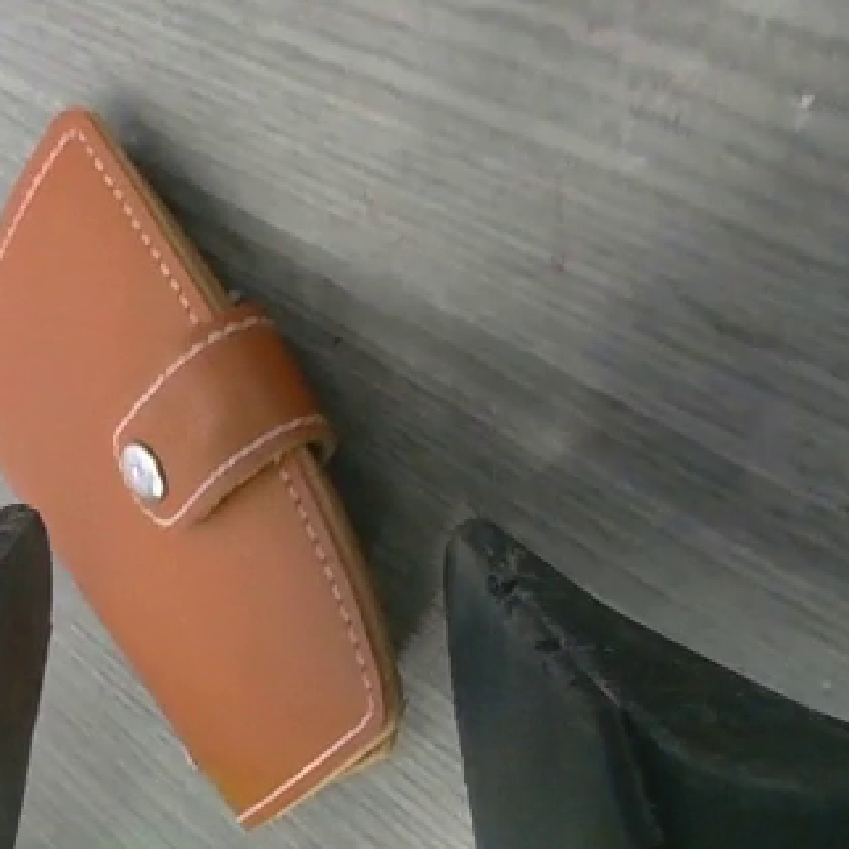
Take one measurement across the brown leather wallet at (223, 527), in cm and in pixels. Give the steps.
Actual size ~ 10.4 cm
Opposite edges: (5, 207), (376, 752)
Apparent size = sqrt((376 - 5)**2 + (752 - 207)**2) = 659 px
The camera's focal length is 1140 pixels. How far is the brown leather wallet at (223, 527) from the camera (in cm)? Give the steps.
Distance = focal length * actual size / apparent size = 1140 * 10.4 / 659 = 18.0 cm
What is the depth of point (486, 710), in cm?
12.0
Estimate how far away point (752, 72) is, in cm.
11.3
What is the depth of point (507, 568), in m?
0.122
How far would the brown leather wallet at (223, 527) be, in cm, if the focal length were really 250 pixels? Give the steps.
Distance = focal length * actual size / apparent size = 250 * 10.4 / 659 = 3.9 cm
